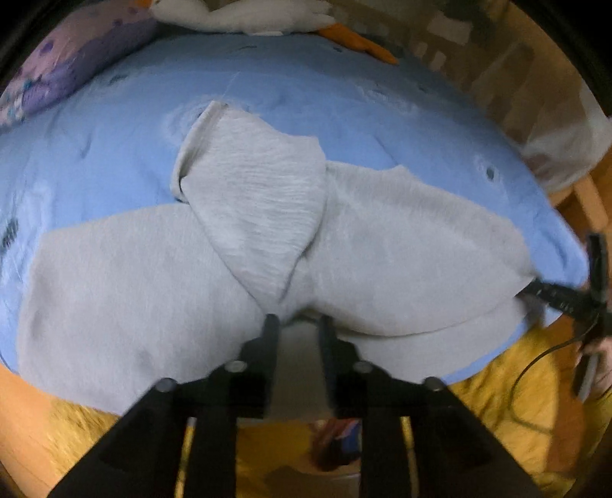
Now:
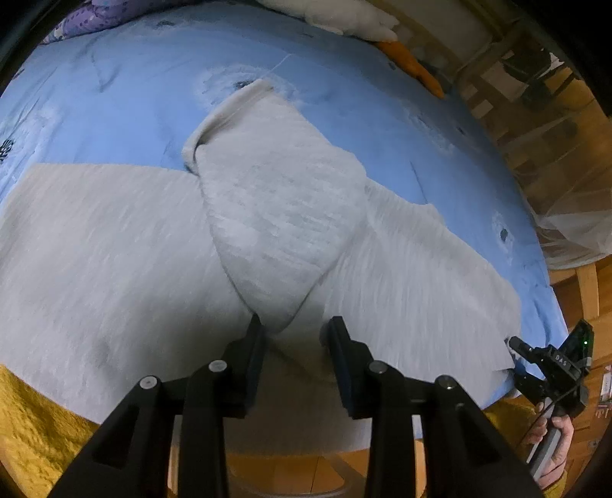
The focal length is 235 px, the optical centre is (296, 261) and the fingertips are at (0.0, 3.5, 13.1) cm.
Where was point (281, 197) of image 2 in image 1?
[257, 200]
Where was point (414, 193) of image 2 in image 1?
[383, 160]
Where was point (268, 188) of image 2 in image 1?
[245, 196]
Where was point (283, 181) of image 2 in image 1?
[256, 187]
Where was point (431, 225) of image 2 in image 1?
[403, 185]
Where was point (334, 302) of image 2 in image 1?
[325, 271]
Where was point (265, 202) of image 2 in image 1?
[245, 208]
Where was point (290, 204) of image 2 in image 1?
[265, 204]
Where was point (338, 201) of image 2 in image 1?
[304, 188]
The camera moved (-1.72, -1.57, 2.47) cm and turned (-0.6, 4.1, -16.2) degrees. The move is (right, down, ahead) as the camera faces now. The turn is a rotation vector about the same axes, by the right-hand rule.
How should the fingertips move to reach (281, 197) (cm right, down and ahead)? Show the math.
In image 1: (257, 200)
Lens distortion: small
Without the rotation = (257, 200) rotated by (0.6, -4.1, 16.2) degrees = (259, 186)
Disparity in x = 259 - 281 = -22 px
Pixels from centre = 259 - 296 = -37 px
Depth = (focal length * move right - pixels from centre * move ahead) / disparity = (235 * (-1.72) - (-37) * 2.47) / (-22) = (-404.2 - (-91.39)) / (-22) = -312.81 / (-22) = 14.2 cm
Right of the camera: about -1.0 cm
Down from the camera: about -4.0 cm
Offset = (right, down, depth) - fingertips = (-1.0, -4.0, 14.2) - (0.0, 3.5, 13.1) = (-1.0, -7.5, 1.1) cm
Is that point where the fingertips would close? no
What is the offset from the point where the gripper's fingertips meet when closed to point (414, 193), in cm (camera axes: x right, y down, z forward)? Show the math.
In image 1: (383, 160)
Lens distortion: noticeable, but triangulation still works here
Without the rotation = (383, 160) rotated by (0.6, -4.1, 16.2) degrees = (389, 185)
Disparity in x = 389 - 414 = -25 px
Pixels from centre = 389 - 296 = 93 px
Depth = (focal length * move right - pixels from centre * move ahead) / disparity = (235 * (-1.72) - 93 * 2.47) / (-25) = (-404.2 - 229.71) / (-25) = -633.91 / (-25) = 25.4 cm
Right of the camera: about 14.5 cm
Down from the camera: about -8.4 cm
Offset = (right, down, depth) - fingertips = (14.5, -8.4, 25.4) - (0.0, 3.5, 13.1) = (14.5, -11.9, 12.3) cm
Is that point where the fingertips would close? no
